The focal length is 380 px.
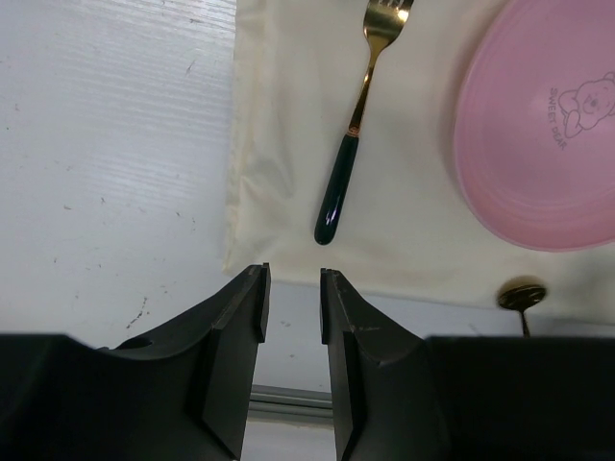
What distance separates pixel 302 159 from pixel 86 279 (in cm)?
19.4

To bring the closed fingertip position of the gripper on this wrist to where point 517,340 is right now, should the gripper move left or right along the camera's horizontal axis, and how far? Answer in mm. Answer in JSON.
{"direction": "right", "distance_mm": 25}

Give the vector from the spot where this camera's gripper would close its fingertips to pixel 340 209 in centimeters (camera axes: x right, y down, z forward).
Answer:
(3.0, -3.4, 12.1)

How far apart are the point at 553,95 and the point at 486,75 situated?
1.95 inches

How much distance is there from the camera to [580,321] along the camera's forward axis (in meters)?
0.345

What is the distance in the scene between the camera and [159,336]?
80 mm

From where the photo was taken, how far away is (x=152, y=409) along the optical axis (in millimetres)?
55

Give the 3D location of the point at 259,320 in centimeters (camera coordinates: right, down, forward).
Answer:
(-1.8, 3.2, 14.1)

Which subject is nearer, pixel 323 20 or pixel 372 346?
pixel 372 346

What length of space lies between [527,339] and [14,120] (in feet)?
0.963

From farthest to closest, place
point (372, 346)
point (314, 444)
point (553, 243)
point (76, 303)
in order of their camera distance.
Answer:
point (314, 444) → point (76, 303) → point (553, 243) → point (372, 346)

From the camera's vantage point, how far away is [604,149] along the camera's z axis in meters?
0.260

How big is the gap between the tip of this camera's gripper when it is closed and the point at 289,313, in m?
0.181

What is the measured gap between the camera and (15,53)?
0.702 ft

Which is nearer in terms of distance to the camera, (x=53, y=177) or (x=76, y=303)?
(x=53, y=177)

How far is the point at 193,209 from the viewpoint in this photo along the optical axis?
26.9 cm

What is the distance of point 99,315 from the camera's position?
0.312 metres

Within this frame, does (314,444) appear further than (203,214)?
Yes

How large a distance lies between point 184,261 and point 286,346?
4.82 inches

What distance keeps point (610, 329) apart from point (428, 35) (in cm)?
33.0

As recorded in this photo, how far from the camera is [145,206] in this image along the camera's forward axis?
0.266 metres

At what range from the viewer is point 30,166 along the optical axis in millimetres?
246

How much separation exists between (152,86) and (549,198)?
0.932 feet

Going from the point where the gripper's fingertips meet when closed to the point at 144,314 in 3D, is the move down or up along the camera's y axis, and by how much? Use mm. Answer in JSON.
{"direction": "down", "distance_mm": 51}

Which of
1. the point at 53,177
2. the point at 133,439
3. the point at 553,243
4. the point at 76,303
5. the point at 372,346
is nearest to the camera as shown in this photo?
the point at 133,439

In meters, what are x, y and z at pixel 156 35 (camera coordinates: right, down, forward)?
(-0.086, -0.114, 0.213)

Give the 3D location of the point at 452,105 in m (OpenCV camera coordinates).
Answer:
(0.093, -0.083, 0.242)
